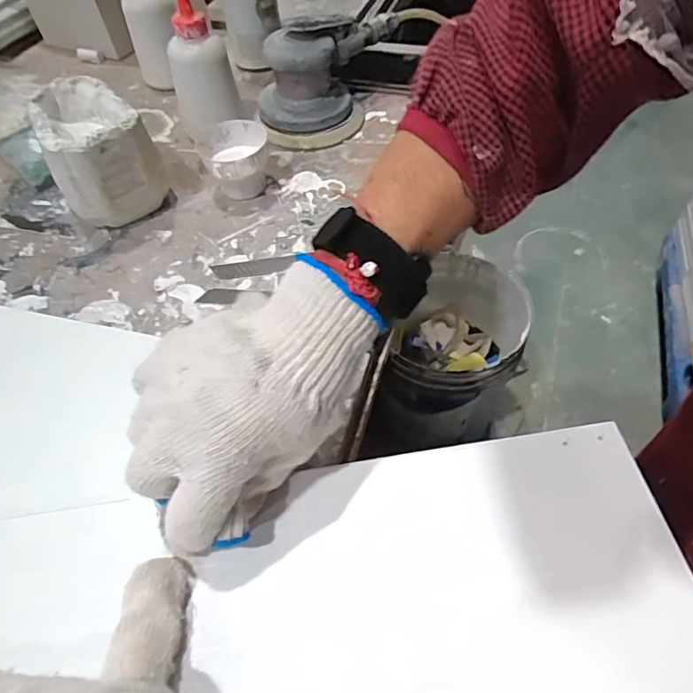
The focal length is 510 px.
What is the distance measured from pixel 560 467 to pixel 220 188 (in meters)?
0.382

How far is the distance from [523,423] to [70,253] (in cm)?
103.8

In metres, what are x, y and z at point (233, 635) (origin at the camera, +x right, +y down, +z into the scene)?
(-0.051, 0.131, 0.233)

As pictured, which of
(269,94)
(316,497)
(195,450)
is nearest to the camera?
(195,450)

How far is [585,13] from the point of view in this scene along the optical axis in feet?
0.659

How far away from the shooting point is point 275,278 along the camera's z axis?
421mm

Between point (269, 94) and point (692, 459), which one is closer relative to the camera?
point (692, 459)

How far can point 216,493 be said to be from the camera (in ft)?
0.694

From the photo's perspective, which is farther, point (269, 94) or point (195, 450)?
point (269, 94)

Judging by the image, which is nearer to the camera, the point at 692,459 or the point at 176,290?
the point at 692,459

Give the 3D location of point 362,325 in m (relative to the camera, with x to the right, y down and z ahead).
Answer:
(0.007, -0.009, 0.231)

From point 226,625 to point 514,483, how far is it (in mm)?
157

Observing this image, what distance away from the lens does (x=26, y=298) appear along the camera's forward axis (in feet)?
1.386

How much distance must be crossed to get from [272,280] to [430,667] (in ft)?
0.965

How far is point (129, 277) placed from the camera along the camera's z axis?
0.432 m

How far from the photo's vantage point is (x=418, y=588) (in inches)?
9.58

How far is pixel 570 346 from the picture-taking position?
133.0 centimetres

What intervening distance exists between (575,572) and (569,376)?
3.738 feet

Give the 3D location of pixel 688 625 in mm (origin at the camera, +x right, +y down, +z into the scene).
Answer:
(149, 122, 220)

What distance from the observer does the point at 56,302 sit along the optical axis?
42.0 cm

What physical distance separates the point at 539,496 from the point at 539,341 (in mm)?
1144

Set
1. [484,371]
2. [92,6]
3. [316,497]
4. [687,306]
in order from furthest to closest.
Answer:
1. [687,306]
2. [484,371]
3. [92,6]
4. [316,497]

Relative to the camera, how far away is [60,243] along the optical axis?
0.459 meters
